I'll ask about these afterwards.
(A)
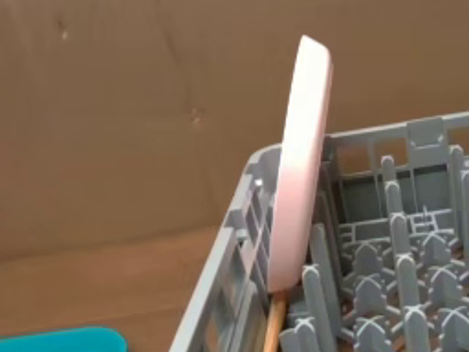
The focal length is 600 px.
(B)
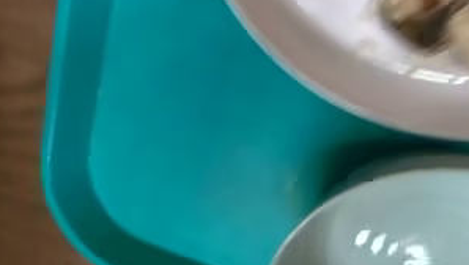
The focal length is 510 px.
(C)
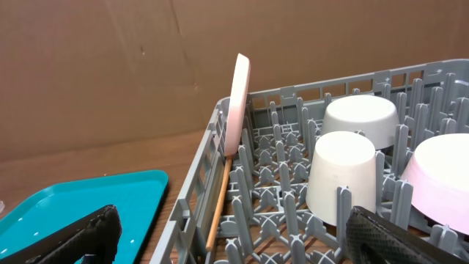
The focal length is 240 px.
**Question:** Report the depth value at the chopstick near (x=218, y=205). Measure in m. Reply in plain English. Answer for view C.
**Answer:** The chopstick near (x=218, y=205) has a depth from the camera of 0.315 meters.

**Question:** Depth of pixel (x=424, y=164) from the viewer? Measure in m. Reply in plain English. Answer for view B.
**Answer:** Pixel (x=424, y=164) has a depth from the camera of 0.170 meters.

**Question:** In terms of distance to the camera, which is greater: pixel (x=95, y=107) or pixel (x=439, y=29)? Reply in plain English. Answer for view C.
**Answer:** Out of pixel (x=95, y=107) and pixel (x=439, y=29), the one further from the camera is pixel (x=95, y=107).

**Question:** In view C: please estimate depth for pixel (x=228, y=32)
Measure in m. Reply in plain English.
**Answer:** The camera is separated from pixel (x=228, y=32) by 0.535 meters.

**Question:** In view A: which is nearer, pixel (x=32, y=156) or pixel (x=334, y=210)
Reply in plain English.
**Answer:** Out of pixel (x=32, y=156) and pixel (x=334, y=210), closest to the camera is pixel (x=334, y=210).

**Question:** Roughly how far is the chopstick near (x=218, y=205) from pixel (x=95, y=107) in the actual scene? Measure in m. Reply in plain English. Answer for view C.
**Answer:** A straight line from the chopstick near (x=218, y=205) to pixel (x=95, y=107) would be 0.509 meters long.

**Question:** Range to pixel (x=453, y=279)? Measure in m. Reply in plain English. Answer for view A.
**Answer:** The distance between the lens and pixel (x=453, y=279) is 0.395 meters.

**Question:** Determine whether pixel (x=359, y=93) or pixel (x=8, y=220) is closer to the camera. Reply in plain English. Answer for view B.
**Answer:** Comparing how far pixel (x=359, y=93) and pixel (x=8, y=220) are from the camera, the nearer is pixel (x=359, y=93).

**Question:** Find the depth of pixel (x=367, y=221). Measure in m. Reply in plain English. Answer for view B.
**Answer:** In camera coordinates, pixel (x=367, y=221) has a depth of 0.201 meters.

